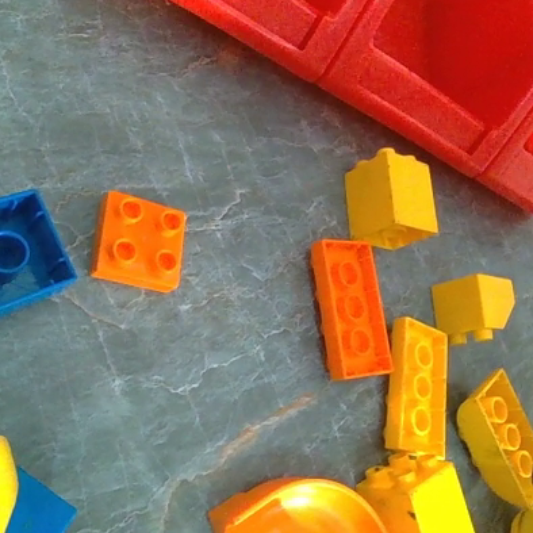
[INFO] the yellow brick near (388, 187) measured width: 4.3 cm
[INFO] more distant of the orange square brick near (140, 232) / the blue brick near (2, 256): the orange square brick
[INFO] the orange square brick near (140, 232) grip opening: 3.1 cm
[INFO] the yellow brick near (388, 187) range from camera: 25.7 cm
